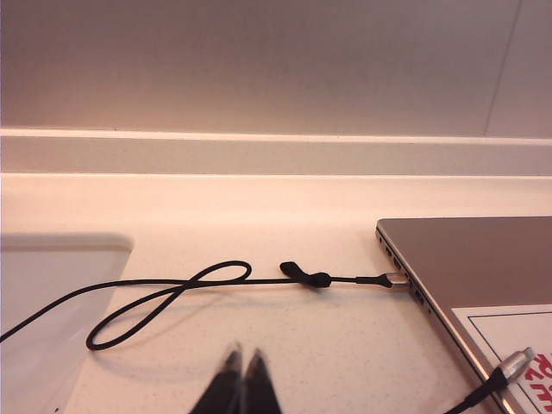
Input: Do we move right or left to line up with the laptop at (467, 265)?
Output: right
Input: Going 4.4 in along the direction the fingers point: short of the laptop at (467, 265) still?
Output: yes
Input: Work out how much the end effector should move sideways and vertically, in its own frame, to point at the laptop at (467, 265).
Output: right: 6.0 in; down: 4.4 in
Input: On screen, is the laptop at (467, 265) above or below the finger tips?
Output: above
